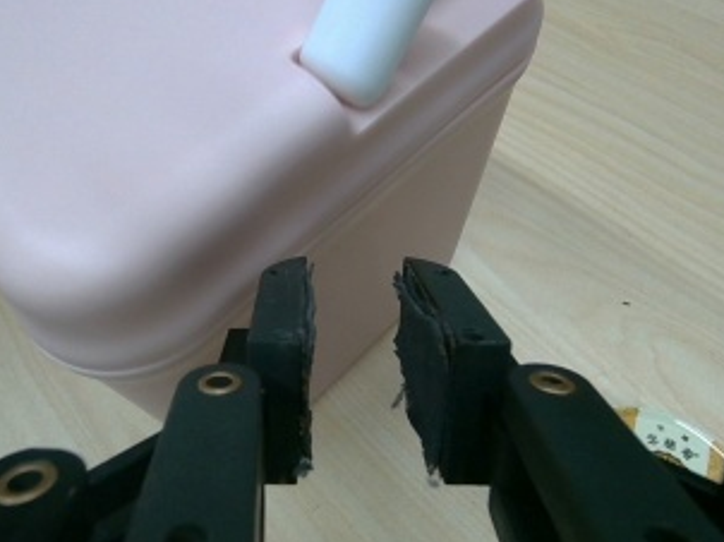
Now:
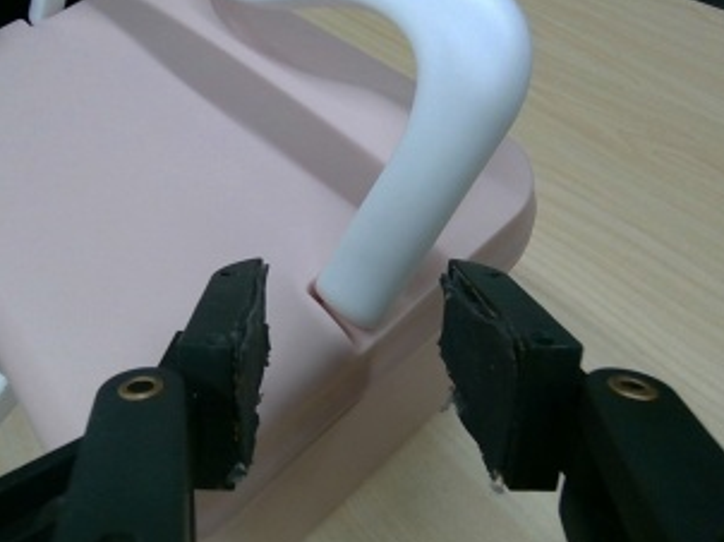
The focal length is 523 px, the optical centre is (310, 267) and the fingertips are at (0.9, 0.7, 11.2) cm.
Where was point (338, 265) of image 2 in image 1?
[330, 24]
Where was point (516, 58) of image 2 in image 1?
out of view
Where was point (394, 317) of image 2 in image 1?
[390, 98]
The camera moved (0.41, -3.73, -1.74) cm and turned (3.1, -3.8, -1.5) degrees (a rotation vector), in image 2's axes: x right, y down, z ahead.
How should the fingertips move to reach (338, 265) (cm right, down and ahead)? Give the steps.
In image 1: (330, 24)
Lens distortion: small
Without the rotation = (330, 24) rotated by (-3.1, 3.8, 1.5) degrees = (370, 58)
Disparity in y = 58 - 265 = -207 px
Pixels from centre = 58 - 267 = -209 px
Depth = (focal length × move down - pixels from centre × move ahead) / disparity = (523 × (-3.73) - (-209) × (-1.74)) / (-207) = (-1950.79 - 363.66) / (-207) = -2314.45 / (-207) = 11.2 cm
Right of the camera = (x - centre x) × depth / focal length = (338 - 310) × 11.2 / 523 = 0.6 cm
Down from the camera = (y - centre y) × depth / focal length = (265 - 267) × 11.2 / 523 = 0.0 cm
From the fingertips = (right, down, depth) - fingertips = (0.6, 0.0, 11.2) - (0.9, 0.7, 11.2) = (-0.3, -0.7, 0.0) cm
If I closed now, would that point be between the fingertips? yes
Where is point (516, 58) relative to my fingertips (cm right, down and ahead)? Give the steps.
In image 1: out of view, so can't triangulate
Depth ≈ 9.9 cm
Right of the camera = (x - centre x) × depth / focal length = (516 - 310) × 9.9 / 523 = 3.9 cm
Down from the camera = (y - centre y) × depth / focal length = (58 - 267) × 9.9 / 523 = -4.0 cm
From the fingertips = (right, down, depth) - fingertips = (3.9, -4.0, 9.9) - (0.9, 0.7, 11.2) = (3.0, -4.7, -1.3) cm
If I closed now, would that point be between the fingertips? no
